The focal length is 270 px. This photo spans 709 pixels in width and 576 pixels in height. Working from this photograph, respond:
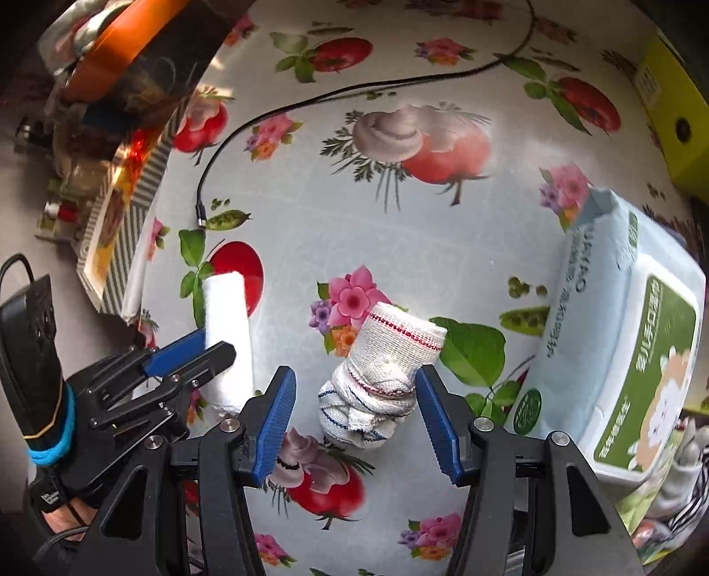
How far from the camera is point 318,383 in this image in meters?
0.172

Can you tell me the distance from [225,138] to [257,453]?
0.914 feet

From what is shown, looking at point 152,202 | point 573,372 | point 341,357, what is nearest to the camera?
point 573,372

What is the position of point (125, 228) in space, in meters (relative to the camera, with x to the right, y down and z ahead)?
(-0.291, -0.093, 0.248)

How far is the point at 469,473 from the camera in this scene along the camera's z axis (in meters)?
0.062

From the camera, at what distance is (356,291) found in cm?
16.8

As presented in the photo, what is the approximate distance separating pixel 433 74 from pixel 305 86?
0.394ft

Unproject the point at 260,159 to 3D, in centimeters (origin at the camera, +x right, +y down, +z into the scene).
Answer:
(-8.1, -12.3, 20.4)

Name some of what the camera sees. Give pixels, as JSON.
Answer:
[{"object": "wipes pack", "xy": [634, 355]}]

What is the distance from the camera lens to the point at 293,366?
17.9 cm

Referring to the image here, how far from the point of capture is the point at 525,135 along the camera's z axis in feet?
0.455

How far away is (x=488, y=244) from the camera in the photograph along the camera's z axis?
0.145 m

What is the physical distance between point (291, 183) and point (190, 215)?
0.392ft

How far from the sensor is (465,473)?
6.2cm

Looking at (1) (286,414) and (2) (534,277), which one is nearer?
(1) (286,414)

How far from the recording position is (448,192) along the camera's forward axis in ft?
0.506

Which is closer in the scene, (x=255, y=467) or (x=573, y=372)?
(x=255, y=467)

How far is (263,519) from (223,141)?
0.367 m
